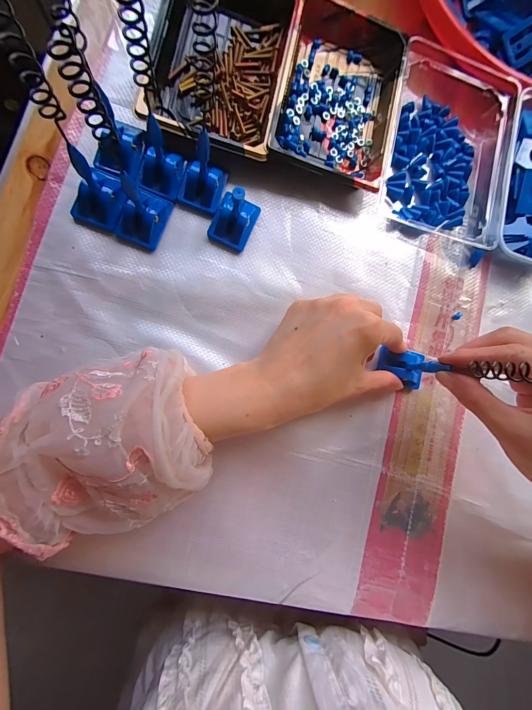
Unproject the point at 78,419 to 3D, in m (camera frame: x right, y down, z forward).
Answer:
(-0.100, 0.034, 0.155)

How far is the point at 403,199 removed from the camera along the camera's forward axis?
28.6 cm

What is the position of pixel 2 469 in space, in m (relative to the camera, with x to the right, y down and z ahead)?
(-0.139, 0.061, 0.154)

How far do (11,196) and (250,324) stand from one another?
0.212m

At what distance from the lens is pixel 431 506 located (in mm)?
271

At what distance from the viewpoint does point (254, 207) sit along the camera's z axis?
25.4cm

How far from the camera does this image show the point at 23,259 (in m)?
0.225

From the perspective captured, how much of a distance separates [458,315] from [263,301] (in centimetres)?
19.4

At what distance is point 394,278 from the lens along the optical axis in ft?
0.921

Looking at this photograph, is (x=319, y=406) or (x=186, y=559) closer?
(x=319, y=406)

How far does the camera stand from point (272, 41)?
26.7 centimetres

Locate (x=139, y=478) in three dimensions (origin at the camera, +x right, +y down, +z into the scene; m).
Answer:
(-0.070, 0.069, 0.162)

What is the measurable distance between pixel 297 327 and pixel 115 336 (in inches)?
5.70

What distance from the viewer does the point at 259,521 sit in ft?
0.808

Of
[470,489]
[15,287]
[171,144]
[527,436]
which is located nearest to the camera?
[527,436]

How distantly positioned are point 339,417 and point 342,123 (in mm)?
278

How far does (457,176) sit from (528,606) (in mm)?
434

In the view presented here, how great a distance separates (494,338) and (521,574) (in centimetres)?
26.0

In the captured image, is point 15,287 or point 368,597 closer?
point 15,287

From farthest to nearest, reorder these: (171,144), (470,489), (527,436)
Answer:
(470,489)
(171,144)
(527,436)

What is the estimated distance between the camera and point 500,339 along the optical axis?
0.208 meters

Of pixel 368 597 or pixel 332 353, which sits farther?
pixel 368 597

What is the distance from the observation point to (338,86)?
27.9 centimetres
